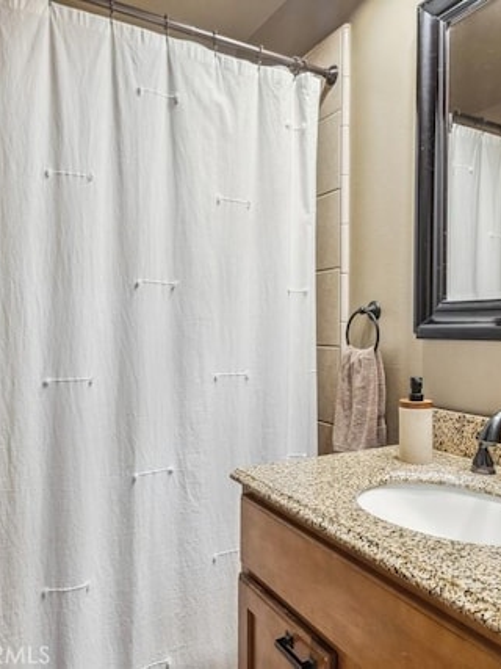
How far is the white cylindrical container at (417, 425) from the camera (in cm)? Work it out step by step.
Endpoints: (415, 376), (415, 464)
Physical size: about 19.0 cm
Size in pixels = 464 - 376 = 88 px
Focal length: about 530 px
Distance = focal length * physical size / size in pixels = 530 * 19.0 / 88 = 114.4 cm
